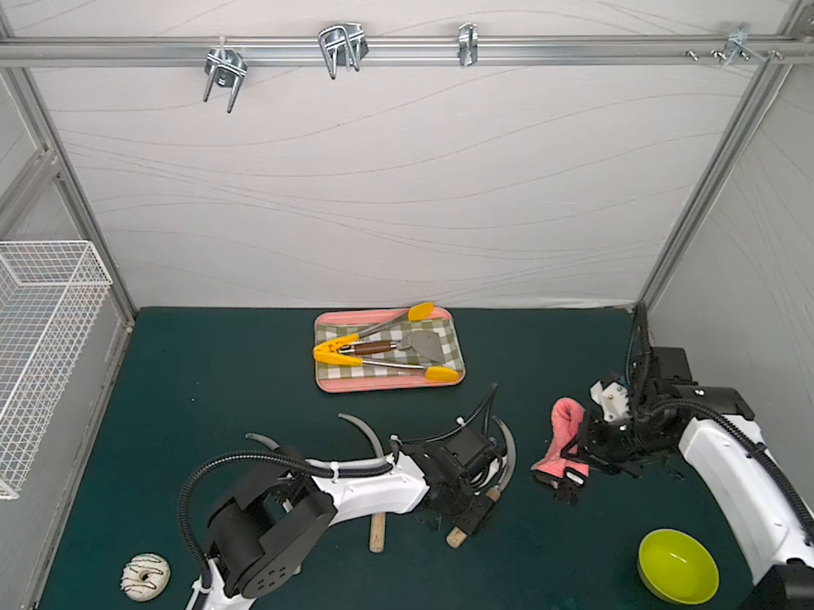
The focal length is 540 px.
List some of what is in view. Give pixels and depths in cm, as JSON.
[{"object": "lime green bowl", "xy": [678, 568], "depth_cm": 86.6}, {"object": "pink checkered tray", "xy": [373, 348], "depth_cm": 113.4}, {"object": "yellow tipped metal tongs", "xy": [327, 352], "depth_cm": 111.6}, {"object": "small metal spatula", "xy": [428, 344], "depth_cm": 116.7}]
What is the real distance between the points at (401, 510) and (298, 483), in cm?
16.9
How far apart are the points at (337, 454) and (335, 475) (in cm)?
44.6
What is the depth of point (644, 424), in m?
0.65
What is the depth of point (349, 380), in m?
1.09
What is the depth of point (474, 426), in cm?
75.9
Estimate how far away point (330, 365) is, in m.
1.12
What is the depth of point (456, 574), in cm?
85.8
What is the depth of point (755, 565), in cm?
47.5
